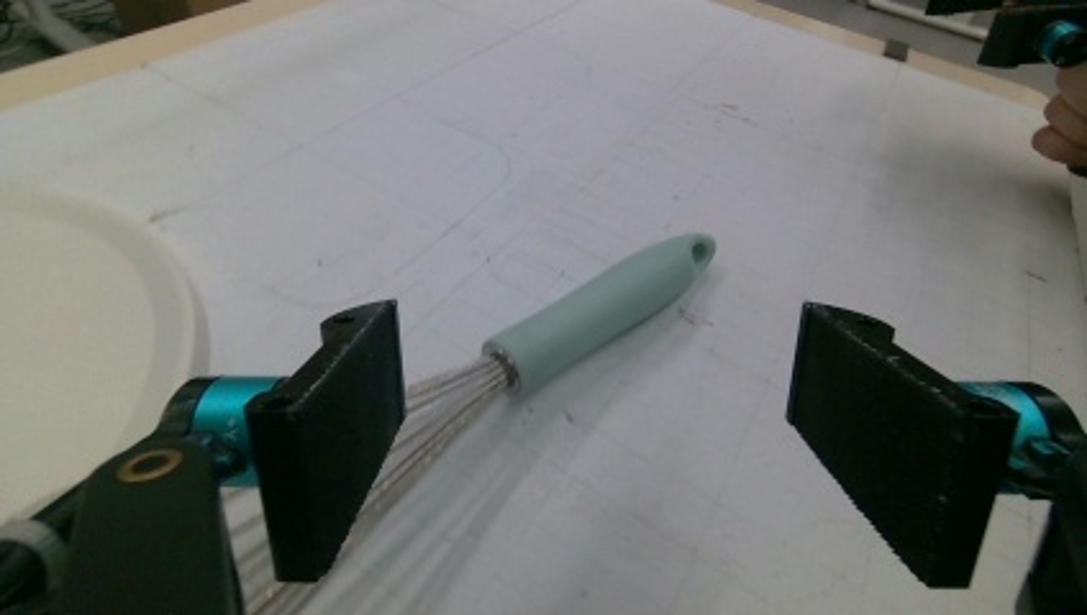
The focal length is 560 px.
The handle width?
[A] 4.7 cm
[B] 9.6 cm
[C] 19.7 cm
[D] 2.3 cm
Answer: D
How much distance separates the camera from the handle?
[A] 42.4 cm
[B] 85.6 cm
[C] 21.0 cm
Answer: C
